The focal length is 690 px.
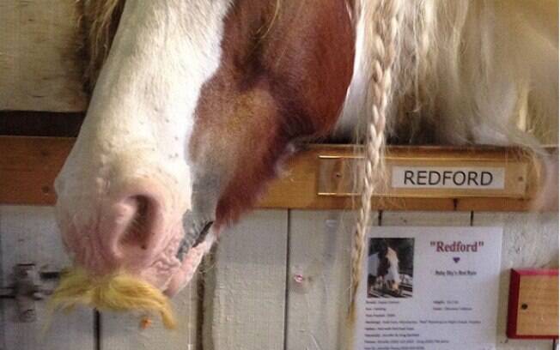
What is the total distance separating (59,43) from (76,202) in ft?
0.80

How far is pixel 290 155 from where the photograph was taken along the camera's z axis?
0.57m

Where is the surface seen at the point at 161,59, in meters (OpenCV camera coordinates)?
(-0.08, -0.08, 0.46)

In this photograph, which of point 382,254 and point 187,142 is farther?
point 382,254

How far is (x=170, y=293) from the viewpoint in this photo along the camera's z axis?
1.62ft

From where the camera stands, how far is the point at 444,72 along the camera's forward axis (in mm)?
607

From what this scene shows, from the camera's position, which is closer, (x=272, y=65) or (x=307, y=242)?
(x=272, y=65)

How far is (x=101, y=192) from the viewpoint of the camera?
0.43m

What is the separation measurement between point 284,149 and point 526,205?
0.25 m

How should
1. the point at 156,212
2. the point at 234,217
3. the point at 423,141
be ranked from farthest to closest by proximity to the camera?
1. the point at 423,141
2. the point at 234,217
3. the point at 156,212

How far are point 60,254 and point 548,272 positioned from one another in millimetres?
467

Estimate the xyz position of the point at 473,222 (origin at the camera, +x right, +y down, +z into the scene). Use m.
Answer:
(0.19, 0.05, 0.67)

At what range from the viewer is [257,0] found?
19.1 inches

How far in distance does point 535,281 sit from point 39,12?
529 millimetres

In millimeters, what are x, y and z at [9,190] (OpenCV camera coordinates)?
(-240, 14, 617)

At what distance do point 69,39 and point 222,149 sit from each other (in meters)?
0.23

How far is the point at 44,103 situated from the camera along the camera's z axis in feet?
2.07

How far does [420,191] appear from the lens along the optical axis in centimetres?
62

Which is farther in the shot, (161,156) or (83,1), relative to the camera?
(83,1)

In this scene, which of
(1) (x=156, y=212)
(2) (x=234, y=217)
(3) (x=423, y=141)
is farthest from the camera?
(3) (x=423, y=141)

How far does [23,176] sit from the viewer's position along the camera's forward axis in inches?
24.1

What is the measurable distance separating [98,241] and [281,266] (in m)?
0.26

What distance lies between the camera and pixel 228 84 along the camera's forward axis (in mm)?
483
